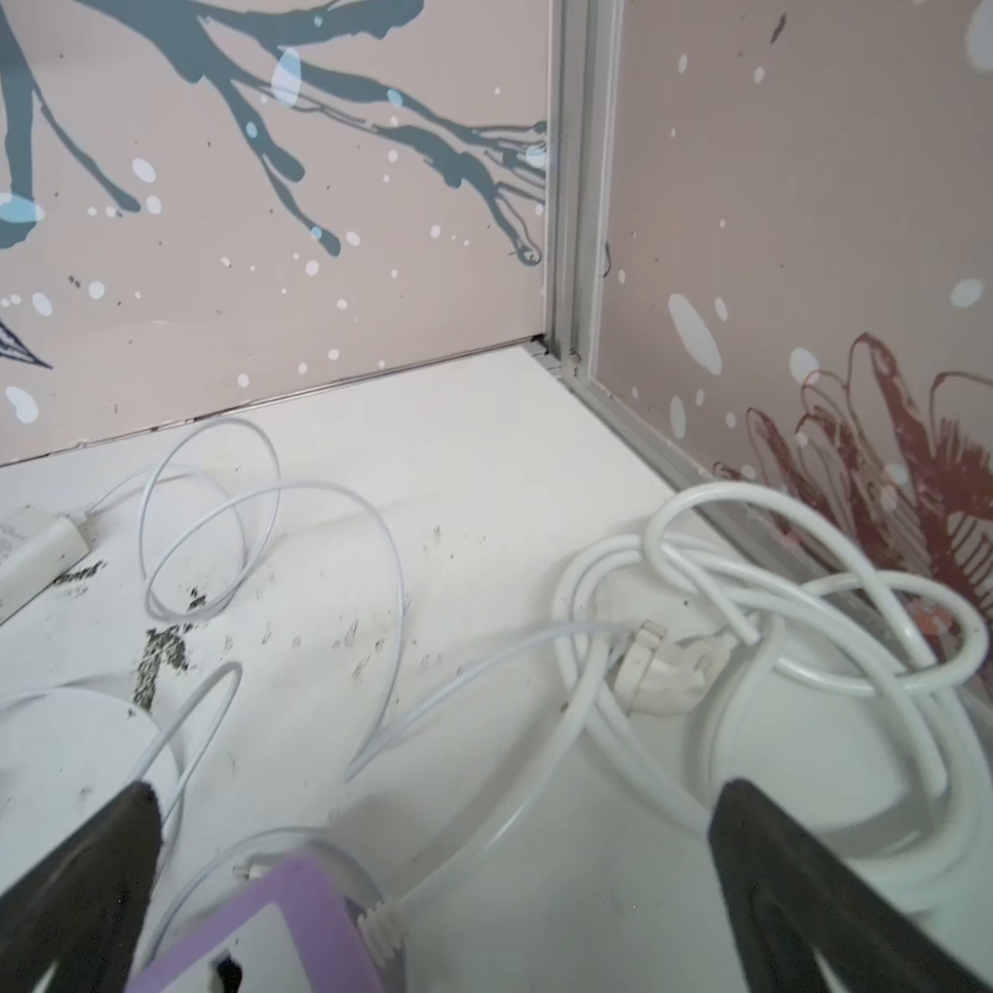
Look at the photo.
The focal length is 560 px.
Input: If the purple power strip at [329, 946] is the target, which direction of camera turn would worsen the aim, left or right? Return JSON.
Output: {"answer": "right"}
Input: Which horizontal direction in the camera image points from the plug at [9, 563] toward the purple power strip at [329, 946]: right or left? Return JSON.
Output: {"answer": "right"}
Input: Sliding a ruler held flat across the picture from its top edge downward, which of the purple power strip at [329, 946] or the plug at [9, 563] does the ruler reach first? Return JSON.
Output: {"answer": "the plug"}
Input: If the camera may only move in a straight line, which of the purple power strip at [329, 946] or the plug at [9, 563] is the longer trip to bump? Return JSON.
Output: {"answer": "the plug"}
